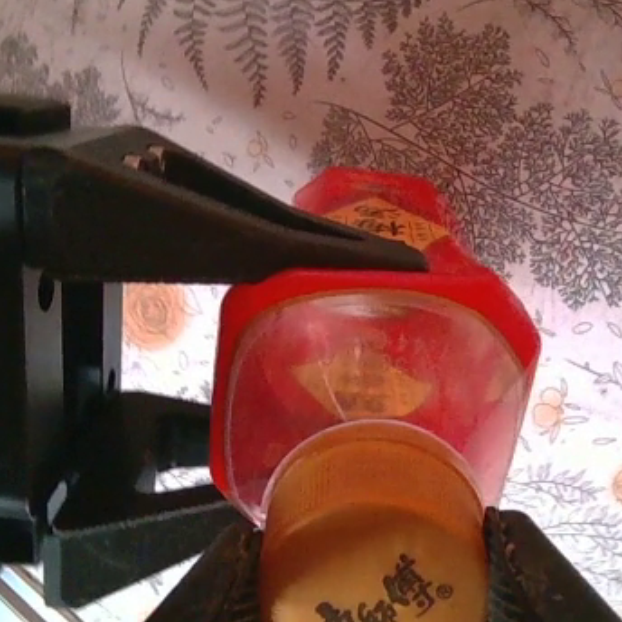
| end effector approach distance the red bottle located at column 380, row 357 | 4.5 centimeters |
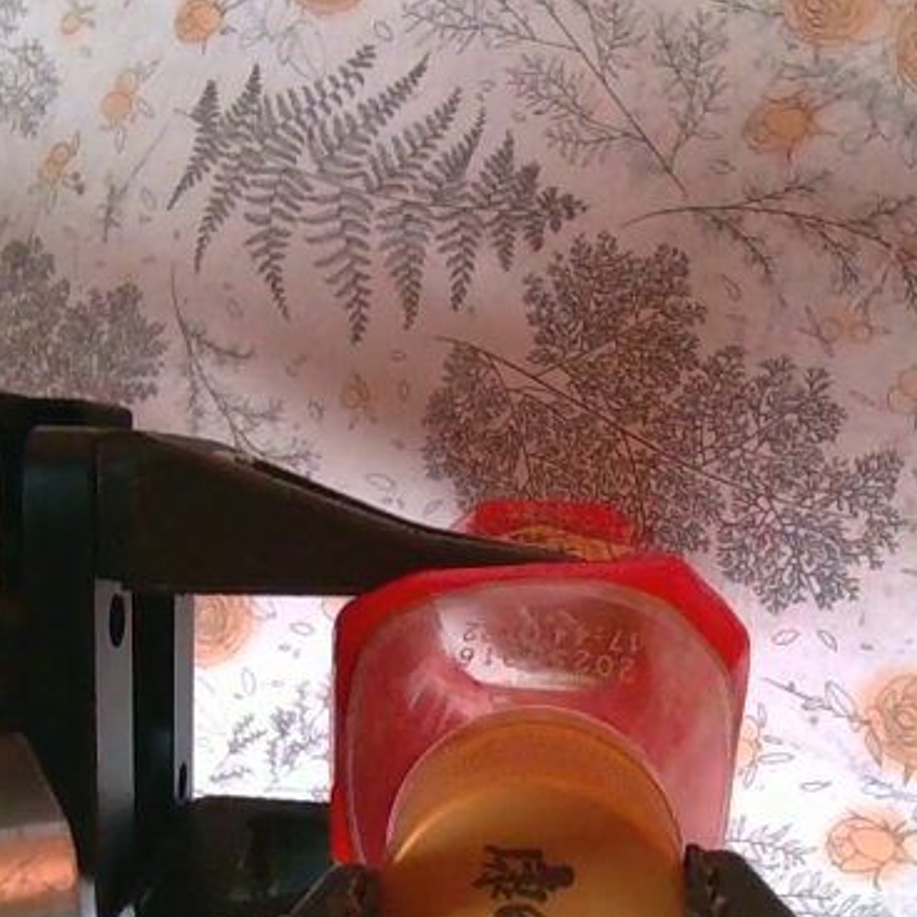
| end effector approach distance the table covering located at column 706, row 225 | 25.1 centimeters |
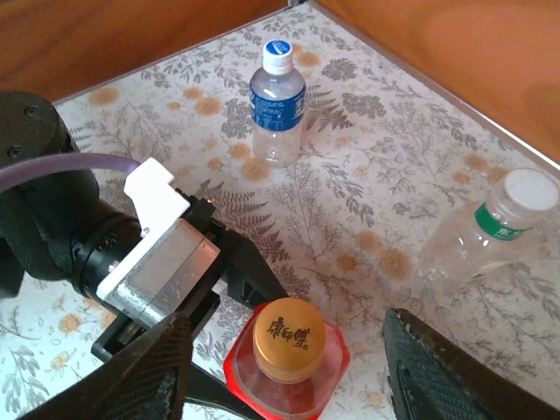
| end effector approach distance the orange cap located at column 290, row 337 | 2.6 centimeters |
